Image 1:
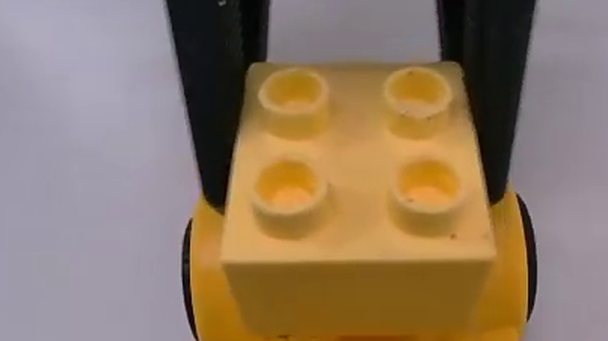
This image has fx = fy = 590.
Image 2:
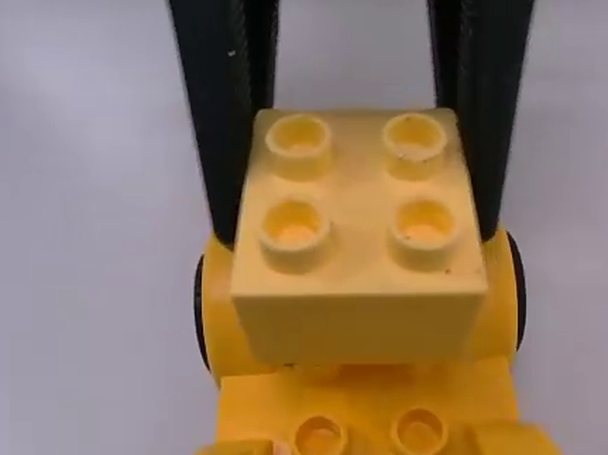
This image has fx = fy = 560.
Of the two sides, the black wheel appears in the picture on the left.
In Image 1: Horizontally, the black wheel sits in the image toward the left.
